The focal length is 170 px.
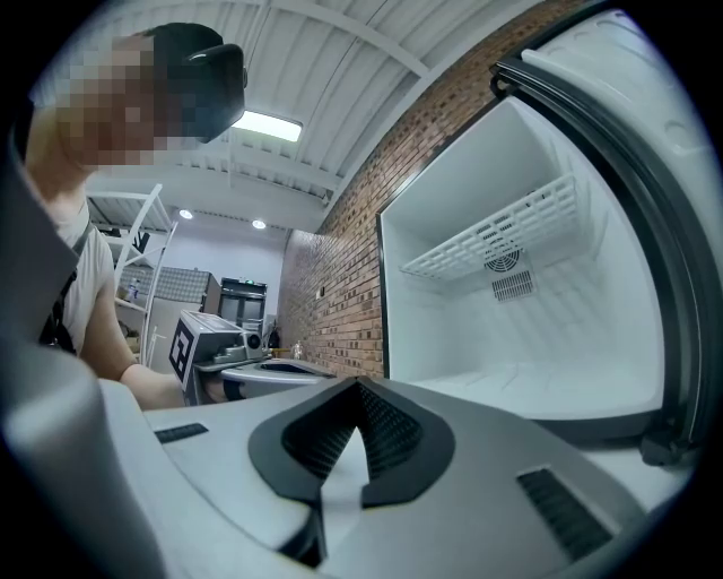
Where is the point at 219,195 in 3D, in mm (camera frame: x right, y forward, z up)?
(-1765, 1639, 1180)

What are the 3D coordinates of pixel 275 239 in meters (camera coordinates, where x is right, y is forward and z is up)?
(-2.459, 4.598, 1.435)

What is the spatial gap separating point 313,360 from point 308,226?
1.785m

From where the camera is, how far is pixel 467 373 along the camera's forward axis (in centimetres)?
33.2

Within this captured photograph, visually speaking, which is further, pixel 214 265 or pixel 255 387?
pixel 214 265

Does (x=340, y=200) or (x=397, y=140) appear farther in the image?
(x=340, y=200)

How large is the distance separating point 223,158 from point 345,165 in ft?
4.613

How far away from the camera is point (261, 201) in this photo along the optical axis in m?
1.871

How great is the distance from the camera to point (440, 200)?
1.131 ft

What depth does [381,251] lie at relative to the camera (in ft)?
1.262

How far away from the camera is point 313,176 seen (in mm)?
1768

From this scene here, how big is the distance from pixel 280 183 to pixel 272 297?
3420 millimetres

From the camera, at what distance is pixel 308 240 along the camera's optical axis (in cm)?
262.1

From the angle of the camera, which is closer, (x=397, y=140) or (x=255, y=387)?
(x=255, y=387)

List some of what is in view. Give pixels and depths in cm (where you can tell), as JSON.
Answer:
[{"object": "wire shelf", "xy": [497, 244]}, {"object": "fridge", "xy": [510, 317], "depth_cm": 28.5}]

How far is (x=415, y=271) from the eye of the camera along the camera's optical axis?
1.260 feet

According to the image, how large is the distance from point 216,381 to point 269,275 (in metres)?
5.070

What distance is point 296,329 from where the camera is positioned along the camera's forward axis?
8.356 feet
